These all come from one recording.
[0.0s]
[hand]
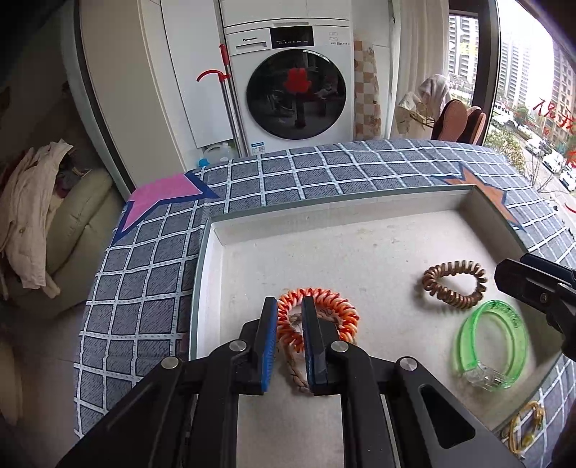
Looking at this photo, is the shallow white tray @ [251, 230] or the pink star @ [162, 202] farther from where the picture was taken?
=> The pink star is more distant.
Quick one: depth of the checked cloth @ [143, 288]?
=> It's about 18.2 centimetres away.
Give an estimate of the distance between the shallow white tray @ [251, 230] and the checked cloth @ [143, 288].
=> approx 12.4 centimetres
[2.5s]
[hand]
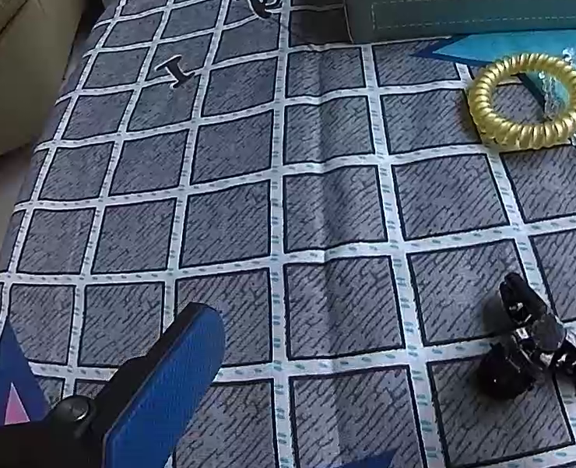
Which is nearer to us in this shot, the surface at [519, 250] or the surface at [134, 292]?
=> The nearer one is the surface at [519, 250].
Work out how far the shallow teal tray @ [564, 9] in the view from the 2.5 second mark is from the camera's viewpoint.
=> Maybe 19.0 centimetres.
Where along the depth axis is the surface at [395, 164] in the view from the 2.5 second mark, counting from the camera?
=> Depth: 18.0 centimetres.
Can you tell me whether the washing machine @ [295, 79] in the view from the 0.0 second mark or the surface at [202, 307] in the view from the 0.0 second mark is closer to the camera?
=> The surface at [202, 307] in the view from the 0.0 second mark, by the look of it.
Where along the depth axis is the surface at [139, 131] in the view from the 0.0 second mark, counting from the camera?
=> About 61.6 centimetres from the camera.
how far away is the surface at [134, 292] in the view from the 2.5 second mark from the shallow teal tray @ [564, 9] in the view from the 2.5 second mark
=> Estimated: 23.6 centimetres.
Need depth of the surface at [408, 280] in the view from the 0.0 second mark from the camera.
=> It's roughly 15.9 centimetres from the lens.
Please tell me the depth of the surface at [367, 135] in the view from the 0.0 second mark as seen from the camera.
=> The surface at [367, 135] in the view from the 0.0 second mark sits about 117.2 centimetres away.
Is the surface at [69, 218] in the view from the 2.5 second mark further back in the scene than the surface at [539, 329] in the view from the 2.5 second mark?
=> yep
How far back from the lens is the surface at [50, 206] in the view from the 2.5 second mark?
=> 21.6 centimetres.
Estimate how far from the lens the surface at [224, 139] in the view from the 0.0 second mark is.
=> It's roughly 103.3 centimetres from the lens.
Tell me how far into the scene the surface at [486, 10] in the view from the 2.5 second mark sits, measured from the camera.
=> The surface at [486, 10] in the view from the 2.5 second mark sits about 19.8 centimetres away.
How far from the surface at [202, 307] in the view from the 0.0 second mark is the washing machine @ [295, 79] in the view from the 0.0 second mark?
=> Around 107.7 centimetres.
